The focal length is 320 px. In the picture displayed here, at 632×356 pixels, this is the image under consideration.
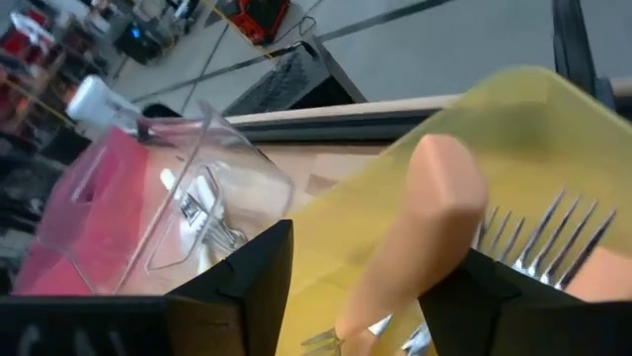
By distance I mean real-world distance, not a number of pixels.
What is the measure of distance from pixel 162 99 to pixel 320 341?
12.752ft

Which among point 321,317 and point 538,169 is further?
point 321,317

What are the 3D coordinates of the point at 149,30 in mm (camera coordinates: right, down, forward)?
(-2327, -2049, 4343)

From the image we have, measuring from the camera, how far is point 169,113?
1.932 ft

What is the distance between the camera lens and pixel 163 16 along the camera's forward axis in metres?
4.50

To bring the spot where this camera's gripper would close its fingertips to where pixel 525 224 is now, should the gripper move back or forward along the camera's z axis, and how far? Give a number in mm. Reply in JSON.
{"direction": "forward", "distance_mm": 53}

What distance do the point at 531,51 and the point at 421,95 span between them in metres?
0.42

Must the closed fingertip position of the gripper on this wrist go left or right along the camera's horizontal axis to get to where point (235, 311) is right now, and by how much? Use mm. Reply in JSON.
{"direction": "left", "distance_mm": 25}

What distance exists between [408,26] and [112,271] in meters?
1.69

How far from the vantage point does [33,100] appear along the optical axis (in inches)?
179.23

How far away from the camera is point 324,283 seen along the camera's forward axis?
9.01 inches

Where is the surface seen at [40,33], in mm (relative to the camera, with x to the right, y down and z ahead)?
(-4040, -2128, 4599)

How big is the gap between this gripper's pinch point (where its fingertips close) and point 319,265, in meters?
0.13

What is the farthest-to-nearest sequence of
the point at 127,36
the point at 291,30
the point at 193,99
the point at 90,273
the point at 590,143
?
the point at 127,36, the point at 193,99, the point at 291,30, the point at 90,273, the point at 590,143

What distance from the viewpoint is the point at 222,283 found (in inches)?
2.51

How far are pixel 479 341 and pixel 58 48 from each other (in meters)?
6.49

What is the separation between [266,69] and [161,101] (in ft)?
5.80

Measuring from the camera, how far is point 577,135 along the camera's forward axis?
0.14 meters

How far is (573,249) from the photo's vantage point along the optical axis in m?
0.14

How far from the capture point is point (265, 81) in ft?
3.30

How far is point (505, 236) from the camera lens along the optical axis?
0.17m

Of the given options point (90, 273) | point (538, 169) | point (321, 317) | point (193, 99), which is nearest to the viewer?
point (538, 169)

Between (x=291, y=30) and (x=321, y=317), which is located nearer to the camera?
(x=321, y=317)

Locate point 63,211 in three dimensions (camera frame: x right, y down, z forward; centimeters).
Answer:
(-45.4, 5.5, 56.1)

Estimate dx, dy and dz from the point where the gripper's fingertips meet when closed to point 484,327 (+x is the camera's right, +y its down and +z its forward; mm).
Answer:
(22, 11, -46)

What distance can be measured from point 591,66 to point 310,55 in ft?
2.78

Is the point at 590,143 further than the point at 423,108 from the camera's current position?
No
